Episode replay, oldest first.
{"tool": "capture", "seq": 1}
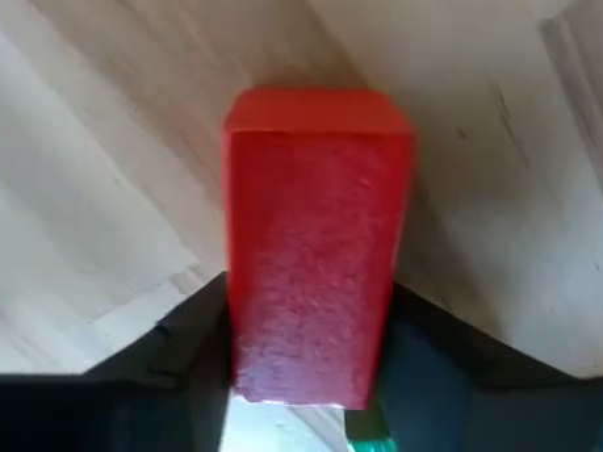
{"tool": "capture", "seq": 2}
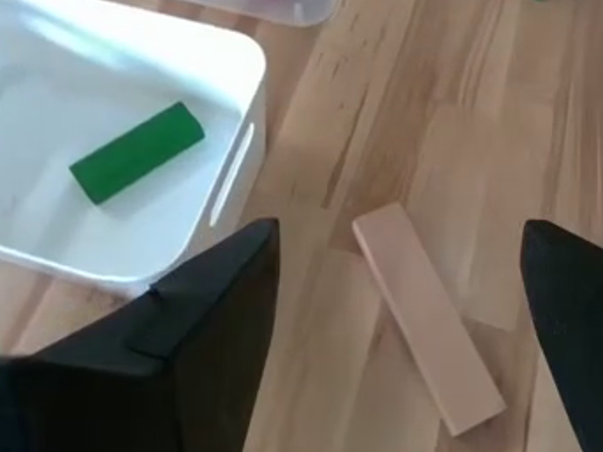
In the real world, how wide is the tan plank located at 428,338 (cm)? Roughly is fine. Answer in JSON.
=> {"value_cm": 3}
